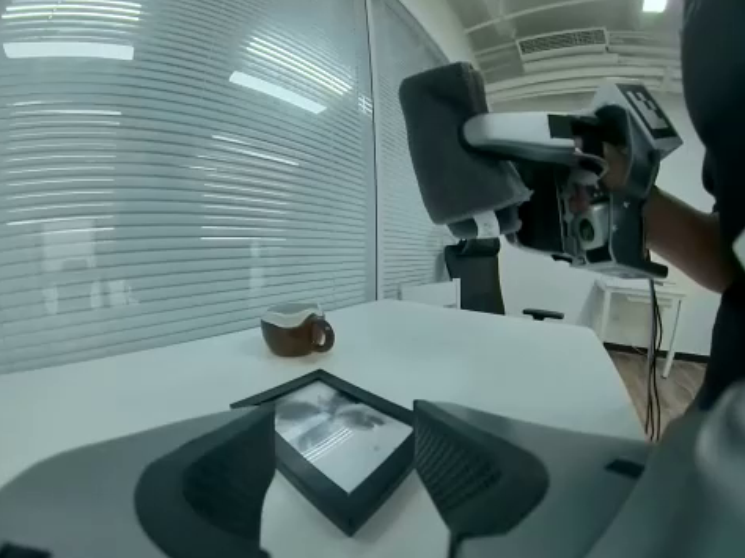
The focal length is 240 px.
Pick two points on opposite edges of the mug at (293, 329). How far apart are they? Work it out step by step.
Real span ~ 10.5 cm
Edges: (261, 333), (328, 325)
Apparent span = sqrt((328 - 261)**2 + (333 - 325)**2) = 67 px
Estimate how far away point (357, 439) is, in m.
0.174
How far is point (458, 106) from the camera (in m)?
0.134
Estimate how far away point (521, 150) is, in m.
0.124
